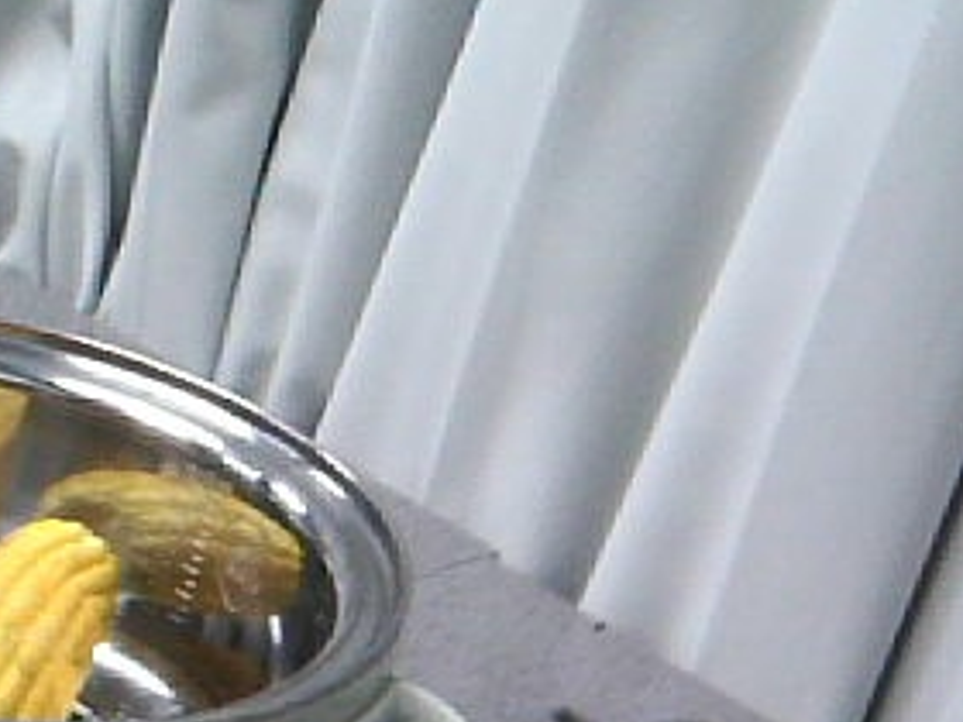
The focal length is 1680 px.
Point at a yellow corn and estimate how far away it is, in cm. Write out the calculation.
Pixel: (197, 544)
Edge pixels: (158, 603), (186, 475)
Size in pixels = √((186 - 158)² + (603 - 475)²) = 131 px
Physical size ≈ 4.2 cm
Depth = focal length × physical size / size in pixels = 1680 × 4.2 / 131 = 53.9 cm
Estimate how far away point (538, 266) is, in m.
0.81
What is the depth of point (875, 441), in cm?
73.3
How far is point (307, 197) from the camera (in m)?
0.90
